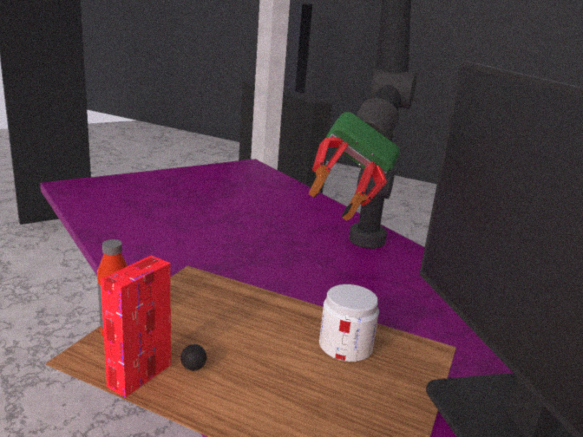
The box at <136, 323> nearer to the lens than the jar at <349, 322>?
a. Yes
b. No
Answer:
a
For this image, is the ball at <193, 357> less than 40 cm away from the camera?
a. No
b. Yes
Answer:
a
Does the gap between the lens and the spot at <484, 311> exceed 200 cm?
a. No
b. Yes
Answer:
a
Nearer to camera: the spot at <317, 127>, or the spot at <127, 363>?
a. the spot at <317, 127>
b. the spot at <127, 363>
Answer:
b
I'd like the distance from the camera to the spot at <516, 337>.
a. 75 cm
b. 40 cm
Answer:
a
